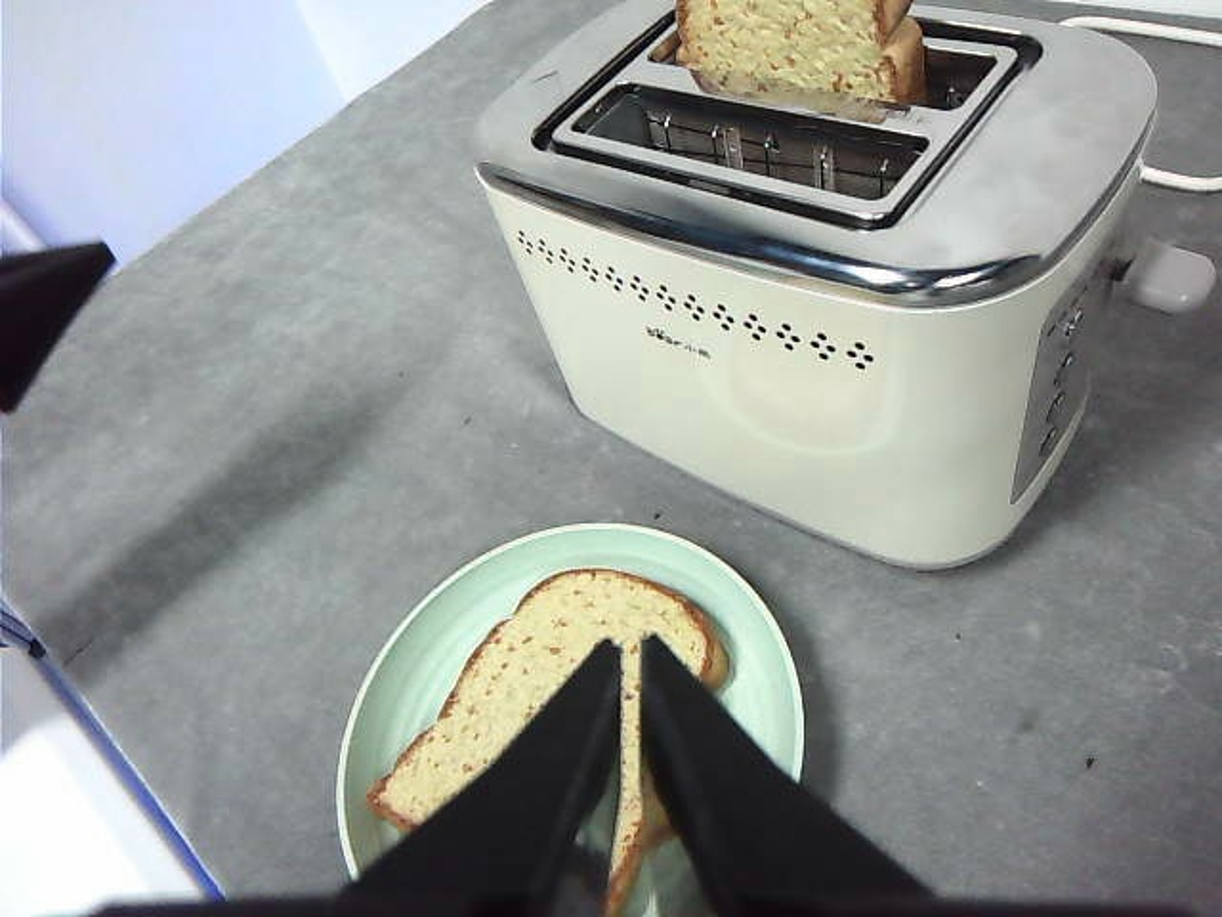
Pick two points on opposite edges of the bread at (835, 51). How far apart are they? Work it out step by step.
Real span: about 10.2 cm
Opposite edges: (678, 51), (923, 51)
Apparent span = 923 - 678 = 245 px
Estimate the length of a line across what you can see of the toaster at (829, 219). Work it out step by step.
Real span: about 26.0 cm
Opposite edges: (529, 70), (1090, 350)
Apparent span = sqrt((1090 - 529)^2 + (350 - 70)^2) = 627 px
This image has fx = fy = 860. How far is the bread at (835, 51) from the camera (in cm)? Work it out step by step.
Distance = focal length * real span / apparent span = 860 * 10.2 / 245 = 35.8 cm
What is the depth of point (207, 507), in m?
0.534
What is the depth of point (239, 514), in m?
0.522
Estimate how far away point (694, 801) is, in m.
0.079
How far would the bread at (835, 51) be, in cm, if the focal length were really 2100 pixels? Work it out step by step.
Distance = focal length * real span / apparent span = 2100 * 10.2 / 245 = 87.4 cm
